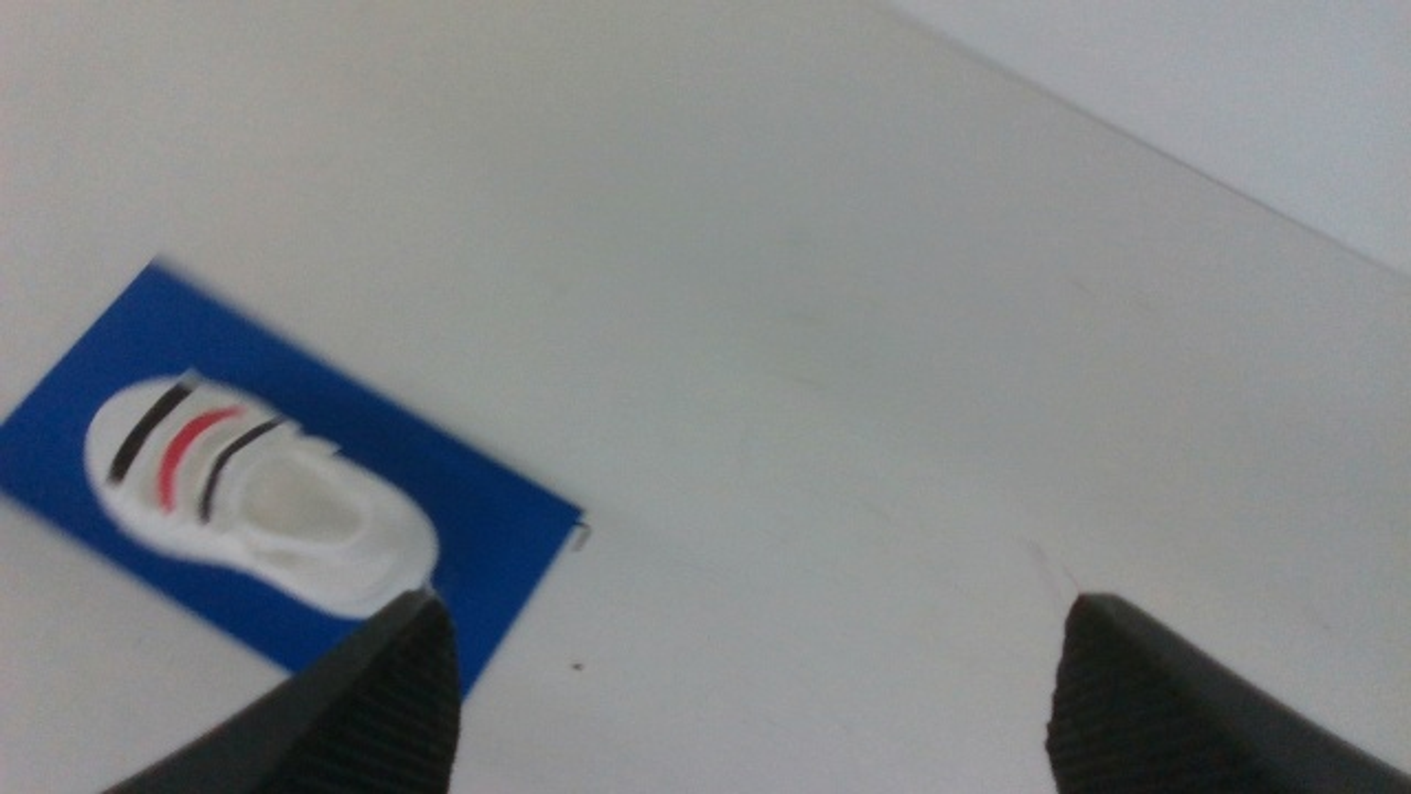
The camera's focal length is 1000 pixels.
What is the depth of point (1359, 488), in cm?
43.5
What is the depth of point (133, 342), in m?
0.396
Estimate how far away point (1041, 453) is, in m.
0.427
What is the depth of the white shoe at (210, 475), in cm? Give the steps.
Physical span ≈ 13.4 cm
Edges: (89, 432), (436, 555)
Span in pixels = √((436 - 89)² + (555 - 432)²) = 368 px
Distance from the camera = focal length · physical span / span in pixels = 1000 · 13.4 / 368 = 36.4 cm
